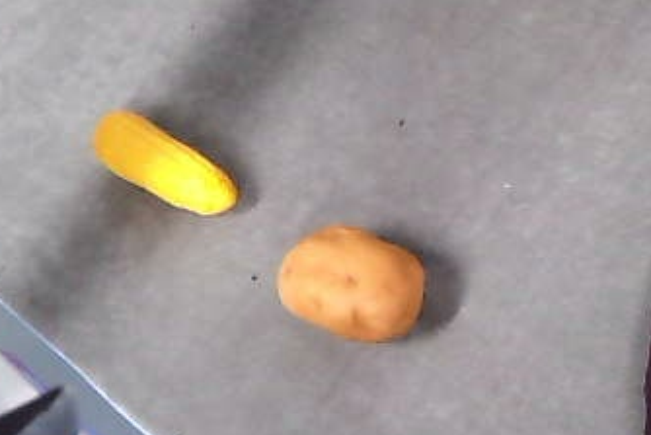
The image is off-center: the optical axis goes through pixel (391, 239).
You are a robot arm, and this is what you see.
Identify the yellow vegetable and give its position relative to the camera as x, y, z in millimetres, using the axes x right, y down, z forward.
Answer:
[-153, -53, 591]
